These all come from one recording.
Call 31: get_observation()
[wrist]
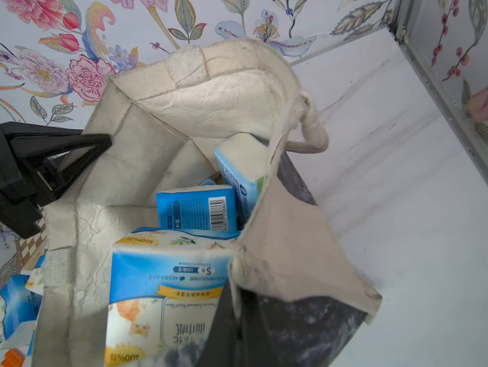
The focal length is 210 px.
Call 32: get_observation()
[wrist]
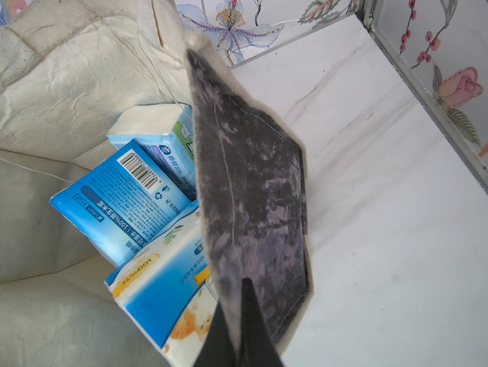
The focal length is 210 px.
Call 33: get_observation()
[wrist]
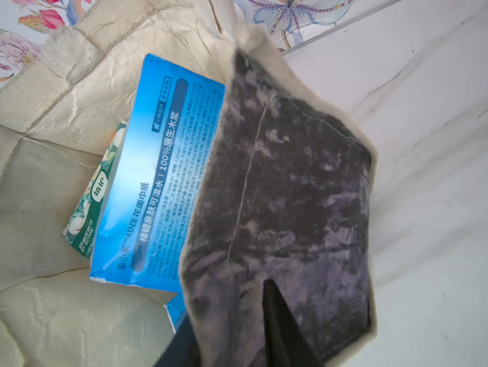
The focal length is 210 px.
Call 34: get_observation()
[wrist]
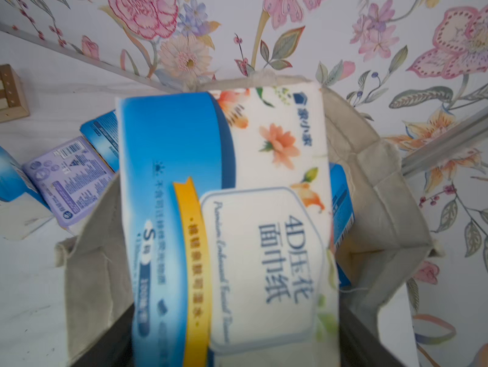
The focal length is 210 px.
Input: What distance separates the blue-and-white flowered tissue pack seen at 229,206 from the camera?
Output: approximately 0.068 m
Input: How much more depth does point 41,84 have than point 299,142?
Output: approximately 0.380 m
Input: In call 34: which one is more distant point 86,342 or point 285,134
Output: point 86,342
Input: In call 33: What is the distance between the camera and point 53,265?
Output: approximately 0.200 m
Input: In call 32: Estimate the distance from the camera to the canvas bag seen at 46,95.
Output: approximately 0.173 m
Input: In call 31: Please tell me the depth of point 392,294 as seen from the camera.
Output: approximately 0.296 m
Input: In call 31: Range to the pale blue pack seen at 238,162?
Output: approximately 0.236 m
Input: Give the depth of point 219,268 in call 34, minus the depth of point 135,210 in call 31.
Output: -0.224 m
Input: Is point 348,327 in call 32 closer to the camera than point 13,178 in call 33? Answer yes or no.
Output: no
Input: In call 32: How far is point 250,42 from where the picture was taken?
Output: approximately 0.479 m
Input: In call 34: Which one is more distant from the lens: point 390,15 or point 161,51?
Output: point 161,51
